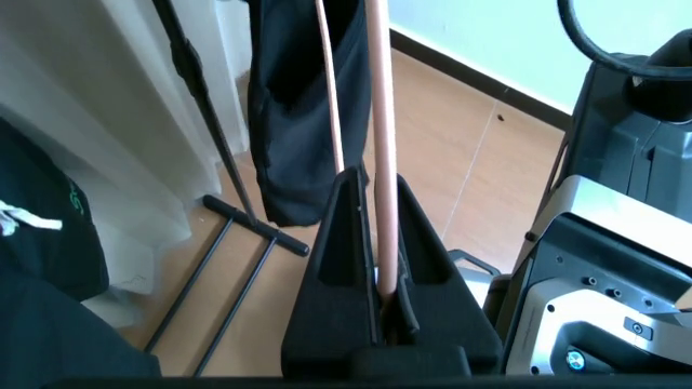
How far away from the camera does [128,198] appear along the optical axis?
77.9 centimetres

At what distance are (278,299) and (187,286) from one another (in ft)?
0.962

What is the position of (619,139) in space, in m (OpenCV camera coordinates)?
(0.324, -0.065, 0.408)

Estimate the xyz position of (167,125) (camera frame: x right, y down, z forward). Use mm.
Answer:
(-398, -158, 793)

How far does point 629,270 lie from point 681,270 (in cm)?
4.8

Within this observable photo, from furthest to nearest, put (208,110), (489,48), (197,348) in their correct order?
(489,48) > (197,348) > (208,110)

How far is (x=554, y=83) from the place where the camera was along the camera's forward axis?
140.8 cm

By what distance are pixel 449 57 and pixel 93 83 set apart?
132.5 cm

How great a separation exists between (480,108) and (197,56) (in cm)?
132.4

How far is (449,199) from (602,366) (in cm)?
103.1

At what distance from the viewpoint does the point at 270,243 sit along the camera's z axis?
47.42 inches

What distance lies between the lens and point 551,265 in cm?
37.1

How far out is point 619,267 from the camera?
36.6 centimetres

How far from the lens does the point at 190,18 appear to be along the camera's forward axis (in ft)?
2.423

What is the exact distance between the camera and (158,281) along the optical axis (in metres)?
1.130

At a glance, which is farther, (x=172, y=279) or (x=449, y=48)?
(x=449, y=48)

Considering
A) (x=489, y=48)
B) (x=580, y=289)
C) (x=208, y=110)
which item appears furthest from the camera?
(x=489, y=48)

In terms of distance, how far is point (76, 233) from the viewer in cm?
49.1

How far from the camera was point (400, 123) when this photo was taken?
4.748 ft

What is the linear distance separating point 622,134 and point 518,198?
3.394 feet

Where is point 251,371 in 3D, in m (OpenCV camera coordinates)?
(-0.278, 0.534, 1.062)
